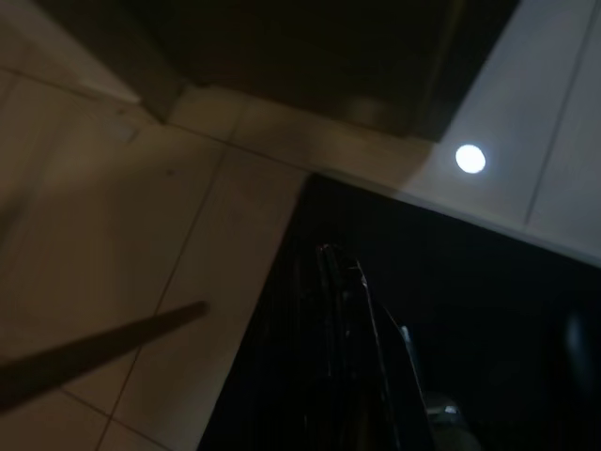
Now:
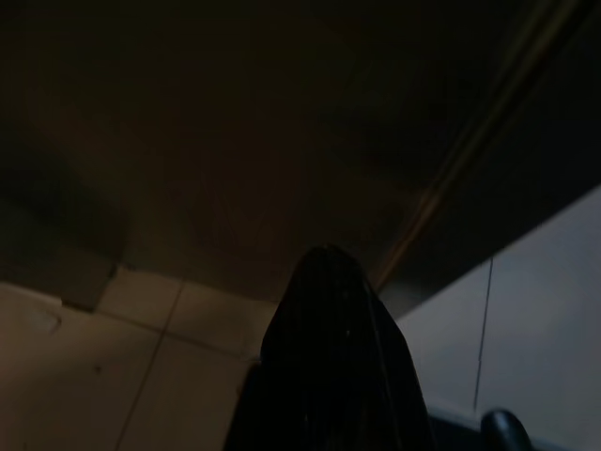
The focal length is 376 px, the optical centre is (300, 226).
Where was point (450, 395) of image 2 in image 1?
[503, 206]
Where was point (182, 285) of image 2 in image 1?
[246, 101]
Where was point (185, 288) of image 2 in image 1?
[249, 105]
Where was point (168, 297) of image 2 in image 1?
[233, 112]
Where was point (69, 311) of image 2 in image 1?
[144, 123]
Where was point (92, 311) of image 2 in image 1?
[164, 123]
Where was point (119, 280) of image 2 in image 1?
[188, 96]
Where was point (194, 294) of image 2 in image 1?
[257, 110]
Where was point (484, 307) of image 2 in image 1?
[552, 128]
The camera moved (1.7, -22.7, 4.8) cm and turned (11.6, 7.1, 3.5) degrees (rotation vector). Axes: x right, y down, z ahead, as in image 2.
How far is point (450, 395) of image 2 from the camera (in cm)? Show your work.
In image 1: (503, 206)
Lens distortion: small
Corrected for the turn = (503, 206) rotated by (-11.6, -7.1, -3.5) degrees = (448, 271)
Disparity in y = 271 - 395 = -124 px
Pixels from centre = 271 - 226 = 45 px
Depth = (focal length * move down - pixels from centre * move ahead) / disparity = (376 * (-22.7) - 45 * 4.8) / (-124) = (-8535.2 - 216) / (-124) = -8751.2 / (-124) = 70.6 cm
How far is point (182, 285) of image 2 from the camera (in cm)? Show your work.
In image 1: (246, 101)
Lens distortion: small
Corrected for the turn = (246, 101) rotated by (-11.6, -7.1, -3.5) degrees = (196, 184)
Disparity in y = 184 - 285 = -101 px
Pixels from centre = 184 - 226 = -42 px
Depth = (focal length * move down - pixels from centre * move ahead) / disparity = (376 * (-22.7) - (-42) * 4.8) / (-101) = (-8535.2 - (-201.6)) / (-101) = -8333.6 / (-101) = 82.5 cm
